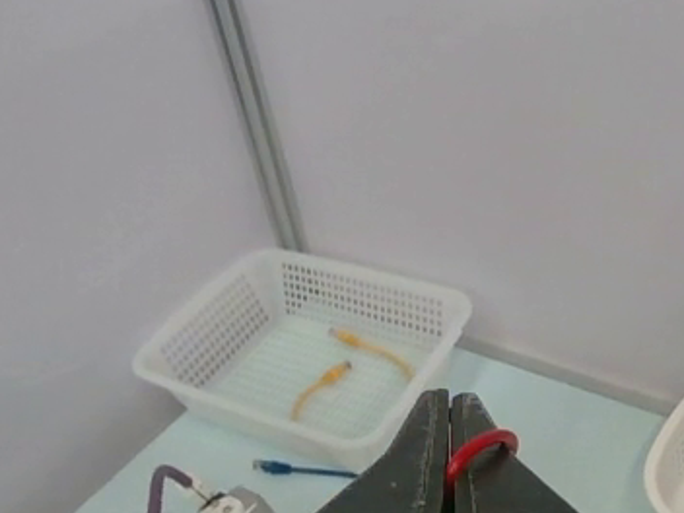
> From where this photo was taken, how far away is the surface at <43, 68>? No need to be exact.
approximately 82 centimetres
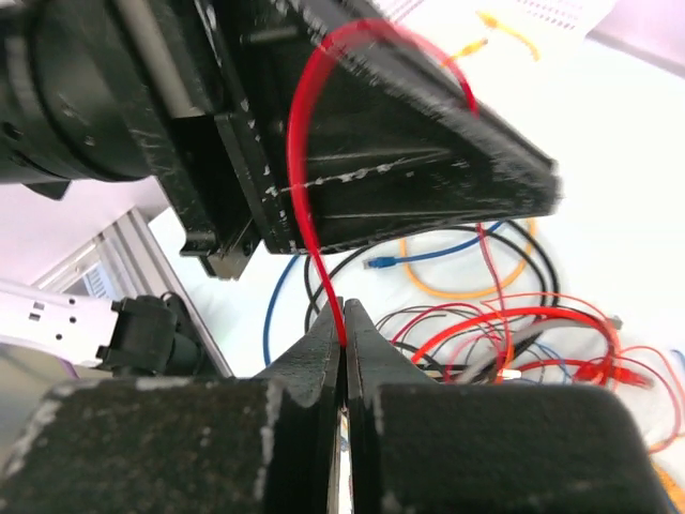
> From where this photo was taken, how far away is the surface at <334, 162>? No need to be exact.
approximately 12 centimetres
